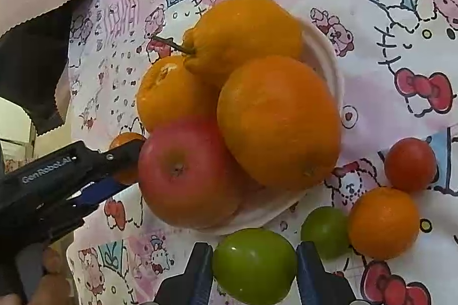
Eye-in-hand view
> In a y-up frame laid over the photo, is the y component of the offset vector from the apple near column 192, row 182 toward the green fruit near column 254, row 261 positive or negative?
Negative
> If you read the image row by row starting at the top edge, which of the green fruit near column 254, row 261 or the apple comes up first?
The apple
